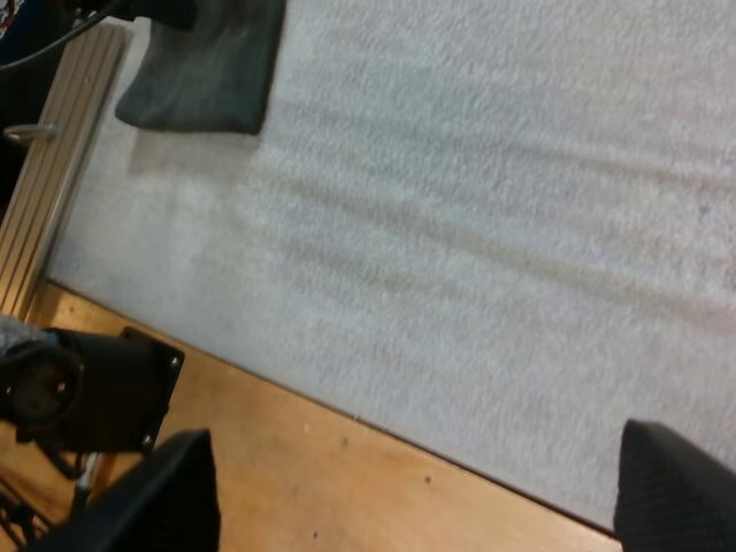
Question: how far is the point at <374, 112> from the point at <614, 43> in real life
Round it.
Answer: About 18 cm

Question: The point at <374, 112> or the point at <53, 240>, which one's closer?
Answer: The point at <374, 112>

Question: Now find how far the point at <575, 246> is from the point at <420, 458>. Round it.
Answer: About 17 cm

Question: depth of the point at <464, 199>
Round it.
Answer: About 49 cm

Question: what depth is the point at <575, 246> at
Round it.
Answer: About 44 cm

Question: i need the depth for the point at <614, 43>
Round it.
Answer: About 44 cm

